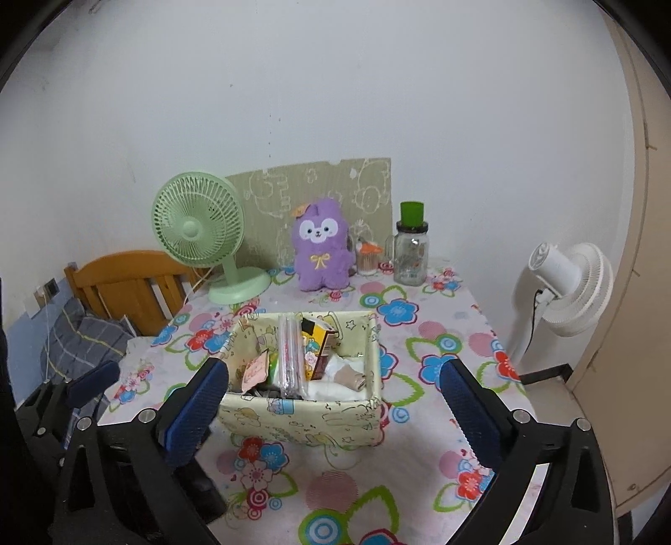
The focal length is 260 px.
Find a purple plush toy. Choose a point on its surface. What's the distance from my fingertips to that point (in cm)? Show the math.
Where the fingertips would meet: at (335, 358), depth: about 12.9 cm
Purple plush toy: at (325, 260), depth: about 57.3 cm
Forward = object depth - fingertip depth = 57.3 - 12.9 = 44.4 cm
Right of the fingertips: about -1.9 cm
Down from the fingertips: about -9.7 cm
Total distance = sqrt(forward^2 + right^2 + down^2) = sqrt(44.4^2 + (-1.9)^2 + (-9.7)^2) = 45.5 cm
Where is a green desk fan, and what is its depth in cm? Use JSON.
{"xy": [196, 212], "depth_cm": 43.8}
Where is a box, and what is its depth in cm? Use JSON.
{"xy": [310, 422], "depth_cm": 23.8}
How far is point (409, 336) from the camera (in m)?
0.433
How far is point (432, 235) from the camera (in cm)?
65.8
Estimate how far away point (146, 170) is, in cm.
58.9
